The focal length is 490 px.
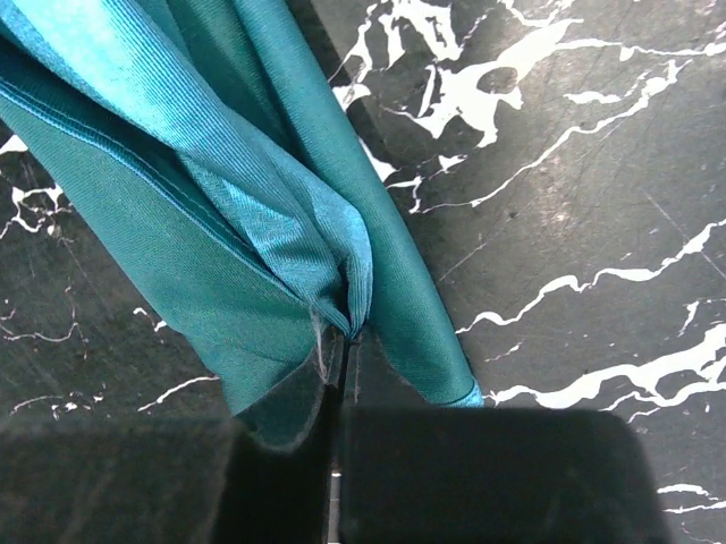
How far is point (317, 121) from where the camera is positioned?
12.2cm

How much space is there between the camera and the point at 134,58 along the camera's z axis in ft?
0.349

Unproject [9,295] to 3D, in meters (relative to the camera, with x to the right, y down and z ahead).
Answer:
(-0.119, 0.008, 0.167)

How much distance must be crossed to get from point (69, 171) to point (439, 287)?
0.353 feet

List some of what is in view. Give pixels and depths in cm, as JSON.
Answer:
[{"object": "napkin", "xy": [200, 217], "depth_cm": 12.8}]

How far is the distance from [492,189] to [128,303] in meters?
0.120

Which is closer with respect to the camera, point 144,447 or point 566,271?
point 144,447

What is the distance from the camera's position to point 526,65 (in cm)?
11.6

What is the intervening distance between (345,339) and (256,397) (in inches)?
2.16

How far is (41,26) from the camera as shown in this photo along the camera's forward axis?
0.107 m

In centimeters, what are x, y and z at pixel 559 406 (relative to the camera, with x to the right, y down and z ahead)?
(6.4, 4.4, 15.8)

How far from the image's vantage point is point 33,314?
0.556 feet

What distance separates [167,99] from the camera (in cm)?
10.9

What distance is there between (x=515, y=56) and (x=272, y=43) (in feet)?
0.189

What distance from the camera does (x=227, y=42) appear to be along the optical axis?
0.119 meters

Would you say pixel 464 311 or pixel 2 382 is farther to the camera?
pixel 2 382

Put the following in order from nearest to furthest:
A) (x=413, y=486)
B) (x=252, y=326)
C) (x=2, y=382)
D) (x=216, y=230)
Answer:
(x=413, y=486)
(x=216, y=230)
(x=252, y=326)
(x=2, y=382)

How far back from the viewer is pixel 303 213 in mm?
124
